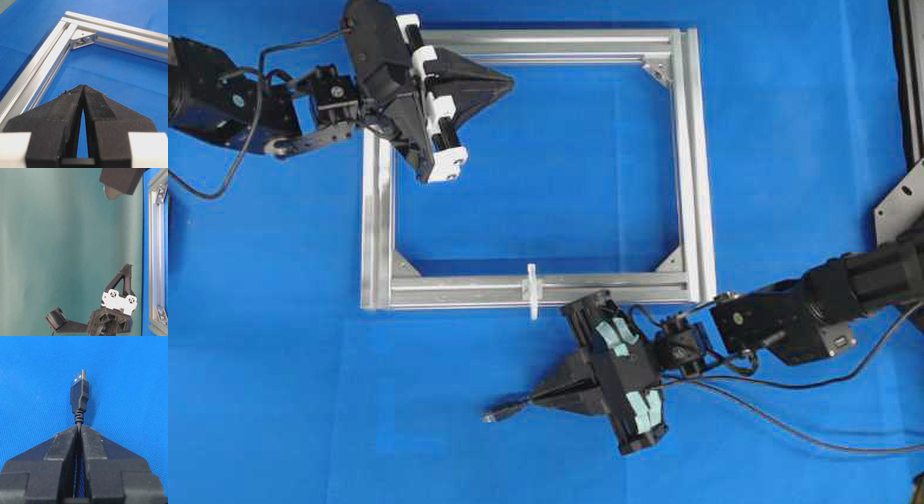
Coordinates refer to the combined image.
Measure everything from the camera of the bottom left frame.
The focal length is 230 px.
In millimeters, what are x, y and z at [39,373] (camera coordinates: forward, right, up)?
(194, -38, 40)

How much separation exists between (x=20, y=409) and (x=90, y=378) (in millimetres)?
64

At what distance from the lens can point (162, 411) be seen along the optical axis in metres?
0.18

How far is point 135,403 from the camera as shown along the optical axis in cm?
18.5

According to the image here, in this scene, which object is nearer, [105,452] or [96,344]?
[105,452]

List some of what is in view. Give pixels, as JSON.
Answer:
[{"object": "wire", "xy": [79, 399]}]

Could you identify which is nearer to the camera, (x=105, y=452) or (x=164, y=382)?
(x=105, y=452)

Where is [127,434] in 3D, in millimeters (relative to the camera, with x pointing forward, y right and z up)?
(172, 33, -11)

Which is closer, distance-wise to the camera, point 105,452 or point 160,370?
point 105,452

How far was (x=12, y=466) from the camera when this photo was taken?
0.08 meters

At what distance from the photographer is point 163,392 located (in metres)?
0.19

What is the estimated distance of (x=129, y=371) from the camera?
0.20 metres

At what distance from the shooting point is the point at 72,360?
202mm

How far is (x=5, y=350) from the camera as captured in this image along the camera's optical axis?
20.3 centimetres

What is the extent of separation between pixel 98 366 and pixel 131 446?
0.08 metres

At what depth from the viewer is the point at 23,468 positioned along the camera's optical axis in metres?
0.07

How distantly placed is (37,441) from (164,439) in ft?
0.31
